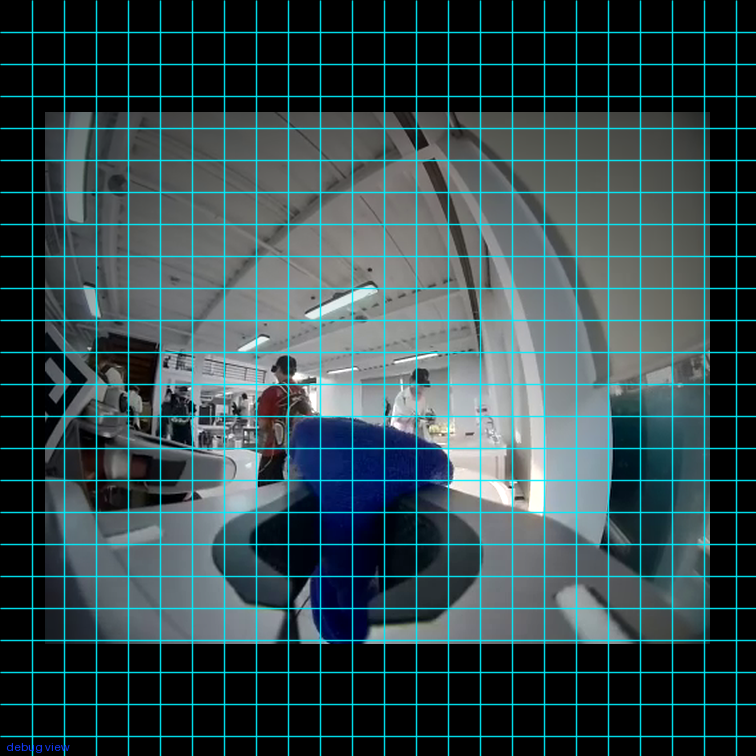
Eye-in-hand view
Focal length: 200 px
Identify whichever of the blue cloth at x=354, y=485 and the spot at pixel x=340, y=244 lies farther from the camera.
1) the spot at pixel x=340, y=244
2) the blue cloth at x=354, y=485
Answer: 1) the spot at pixel x=340, y=244
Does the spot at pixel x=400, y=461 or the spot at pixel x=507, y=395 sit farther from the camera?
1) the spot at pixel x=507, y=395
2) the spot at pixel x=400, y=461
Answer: 1) the spot at pixel x=507, y=395
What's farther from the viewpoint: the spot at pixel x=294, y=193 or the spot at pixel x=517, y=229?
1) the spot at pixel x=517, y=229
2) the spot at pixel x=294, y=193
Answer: 2) the spot at pixel x=294, y=193
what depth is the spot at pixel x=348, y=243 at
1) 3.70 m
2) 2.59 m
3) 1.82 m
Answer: 3) 1.82 m
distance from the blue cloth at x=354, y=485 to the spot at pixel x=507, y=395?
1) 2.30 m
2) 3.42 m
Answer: 1) 2.30 m
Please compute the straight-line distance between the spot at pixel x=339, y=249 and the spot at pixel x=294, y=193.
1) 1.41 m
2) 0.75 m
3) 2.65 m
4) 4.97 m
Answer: 2) 0.75 m
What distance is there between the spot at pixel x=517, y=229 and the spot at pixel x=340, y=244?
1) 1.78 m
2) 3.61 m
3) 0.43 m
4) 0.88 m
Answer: 1) 1.78 m
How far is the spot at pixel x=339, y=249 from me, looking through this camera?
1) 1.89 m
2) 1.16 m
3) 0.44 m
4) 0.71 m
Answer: 1) 1.89 m
